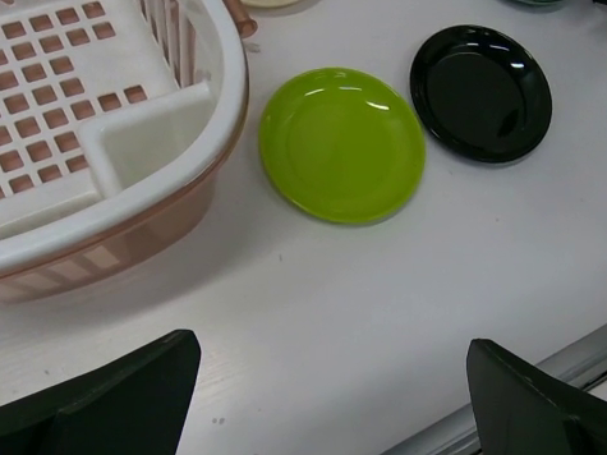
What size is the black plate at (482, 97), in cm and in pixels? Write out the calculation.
Real span ≈ 14.8 cm
Edge pixels: (427, 41), (534, 147)
Span in pixels = √((534 - 427)² + (147 - 41)²) = 151 px
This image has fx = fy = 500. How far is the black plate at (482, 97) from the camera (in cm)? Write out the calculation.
Depth = focal length × real span / span in pixels = 500 × 14.8 / 151 = 49.0 cm
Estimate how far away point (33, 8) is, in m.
0.42
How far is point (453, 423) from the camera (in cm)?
43.0
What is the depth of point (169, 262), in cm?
41.0
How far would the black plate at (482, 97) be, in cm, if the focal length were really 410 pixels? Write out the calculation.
Depth = focal length × real span / span in pixels = 410 × 14.8 / 151 = 40.2 cm
